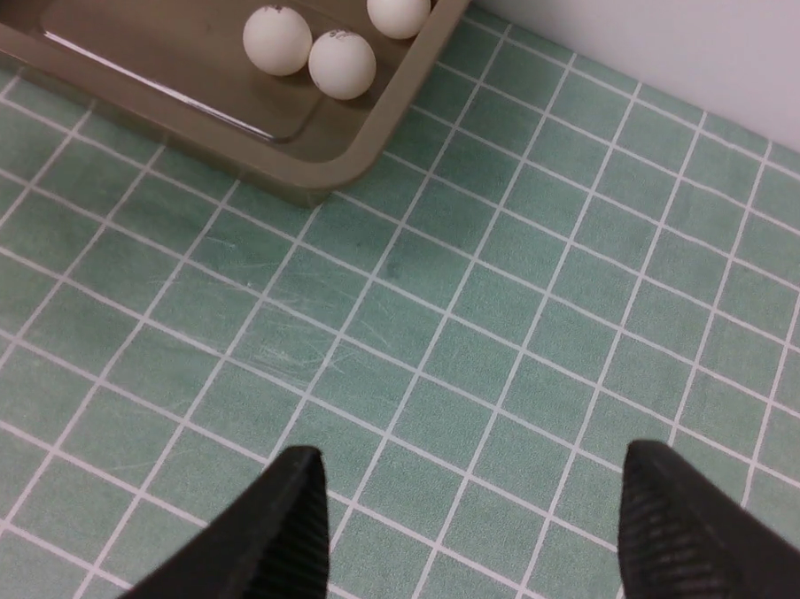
Operator: how wide would u say the white table tennis ball near (276, 31) is
(Unit: centimetres) No need to be exact. Leave out the unit.
Robot: 4
